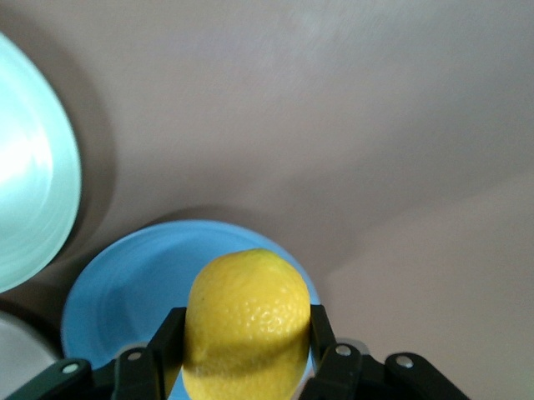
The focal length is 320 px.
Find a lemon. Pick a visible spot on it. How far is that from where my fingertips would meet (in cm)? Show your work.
Where the fingertips would meet: pixel (247, 318), depth ≈ 16.4 cm
Lemon: pixel (247, 317), depth ≈ 12.6 cm
Ahead = object depth - fingertip depth = 12.6 - 16.4 = -3.8 cm
Right of the fingertips ≈ 0.2 cm
Down from the fingertips ≈ -1.5 cm
Distance = sqrt(ahead^2 + right^2 + down^2) = sqrt((-3.8)^2 + 0.2^2 + (-1.5)^2) = 4.1 cm
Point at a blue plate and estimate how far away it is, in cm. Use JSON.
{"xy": [127, 291], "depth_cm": 25.1}
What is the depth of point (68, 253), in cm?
24.7
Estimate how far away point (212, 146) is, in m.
0.234
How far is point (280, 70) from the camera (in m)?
0.223
